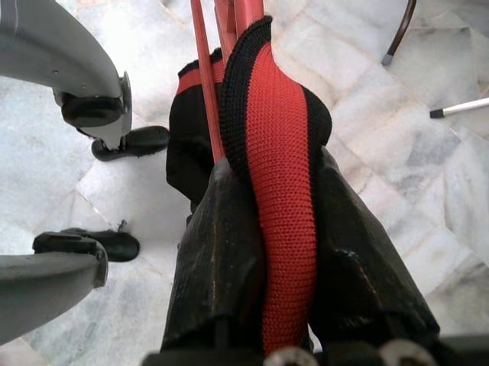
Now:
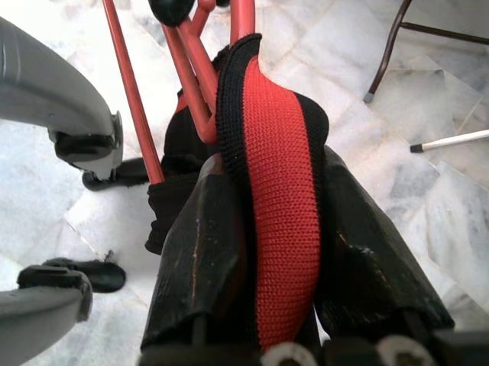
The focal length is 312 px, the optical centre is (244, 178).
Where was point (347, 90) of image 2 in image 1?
[364, 52]
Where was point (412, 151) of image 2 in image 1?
[431, 116]
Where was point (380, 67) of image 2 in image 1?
[401, 26]
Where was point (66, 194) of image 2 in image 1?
[76, 164]
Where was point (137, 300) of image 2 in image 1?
[152, 268]
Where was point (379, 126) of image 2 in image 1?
[397, 91]
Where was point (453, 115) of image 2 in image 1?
[478, 77]
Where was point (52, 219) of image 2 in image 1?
[64, 190]
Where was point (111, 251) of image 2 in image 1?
[124, 221]
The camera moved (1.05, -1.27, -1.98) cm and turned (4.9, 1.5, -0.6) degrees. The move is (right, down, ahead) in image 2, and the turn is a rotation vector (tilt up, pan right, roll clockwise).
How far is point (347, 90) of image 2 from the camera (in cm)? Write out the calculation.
In image 1: (364, 52)
Lens distortion: small
Corrected for the turn = (364, 52) rotated by (-4.9, -1.5, 0.6) degrees = (352, 84)
Shift in y = 84 - 90 = -6 px, too small to triangulate
Depth ≈ 96.7 cm
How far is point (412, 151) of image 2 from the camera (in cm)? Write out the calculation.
In image 1: (431, 116)
Lens distortion: small
Corrected for the turn = (431, 116) rotated by (-4.9, -1.5, 0.6) degrees = (418, 146)
Shift in x = 418 - 412 = 6 px, too small to triangulate
Depth ≈ 95.9 cm
